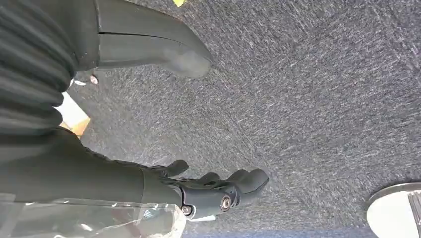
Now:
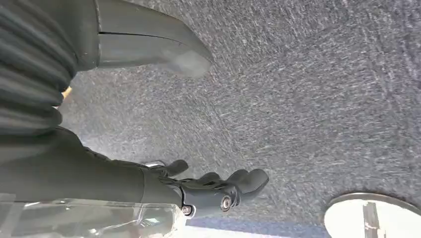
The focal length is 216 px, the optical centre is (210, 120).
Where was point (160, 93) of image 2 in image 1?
[174, 110]
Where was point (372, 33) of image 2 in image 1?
[385, 11]
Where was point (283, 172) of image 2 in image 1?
[312, 172]
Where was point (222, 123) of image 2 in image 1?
[240, 130]
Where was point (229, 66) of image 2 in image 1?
[239, 71]
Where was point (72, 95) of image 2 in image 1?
[92, 124]
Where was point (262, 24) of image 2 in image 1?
[267, 23]
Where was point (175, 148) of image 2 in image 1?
[196, 162]
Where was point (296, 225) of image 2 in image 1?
[336, 229]
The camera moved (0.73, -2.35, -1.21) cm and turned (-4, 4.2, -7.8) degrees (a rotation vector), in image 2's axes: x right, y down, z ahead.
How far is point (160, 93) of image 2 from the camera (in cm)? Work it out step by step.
Same point in image 1: (174, 110)
Lens distortion: small
With the camera's turn undone = (174, 110) rotated by (4, -4.2, 7.8) degrees = (160, 89)
Parallax in y = 89 - 93 = -4 px, too small to triangulate
Depth by eye: about 104.1 cm
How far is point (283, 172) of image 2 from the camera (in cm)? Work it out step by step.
Same point in image 1: (312, 172)
Lens distortion: small
With the camera's turn undone = (312, 172) rotated by (4, -4.2, 7.8) degrees = (285, 167)
Parallax in y = 167 - 172 = -5 px, too small to triangulate
Depth by eye: about 91.0 cm
